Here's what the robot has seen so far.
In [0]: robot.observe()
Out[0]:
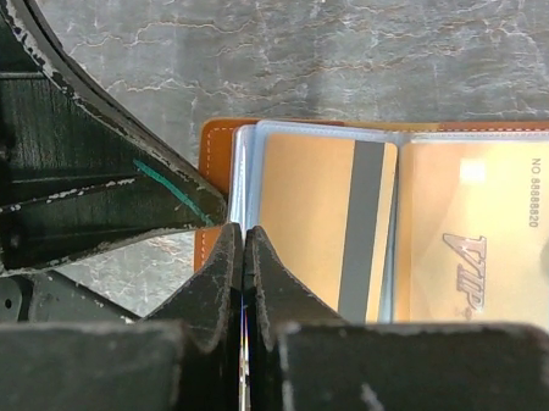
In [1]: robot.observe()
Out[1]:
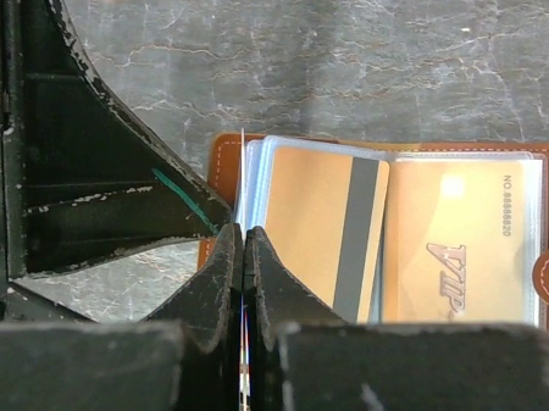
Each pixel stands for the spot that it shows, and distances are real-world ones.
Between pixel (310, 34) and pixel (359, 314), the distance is fourteen centimetres.
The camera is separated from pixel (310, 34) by twenty-four centimetres.
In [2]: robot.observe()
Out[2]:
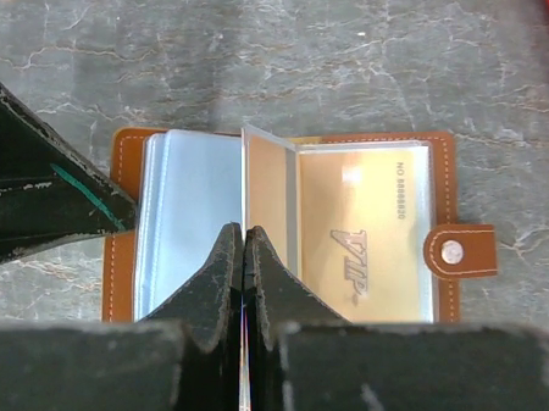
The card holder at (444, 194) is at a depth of twenty-one centimetres.
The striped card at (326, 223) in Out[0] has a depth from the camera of nineteen centimetres.
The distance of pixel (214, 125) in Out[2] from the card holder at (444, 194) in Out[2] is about eleven centimetres.
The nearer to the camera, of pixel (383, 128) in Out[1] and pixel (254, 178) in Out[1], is pixel (254, 178) in Out[1].
